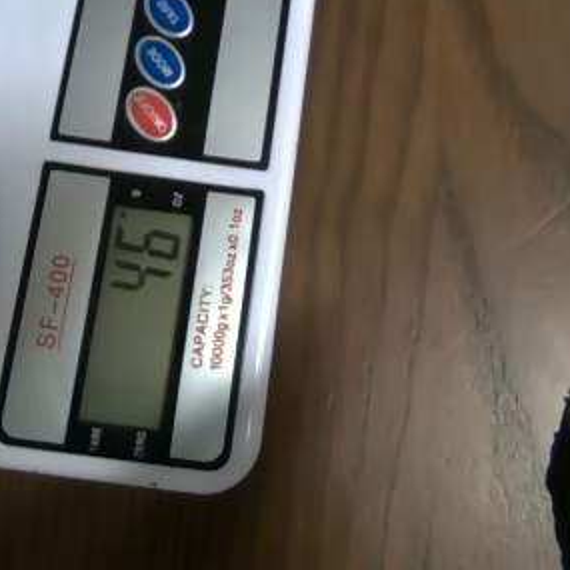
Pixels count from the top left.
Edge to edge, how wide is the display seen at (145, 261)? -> 2.0 cm
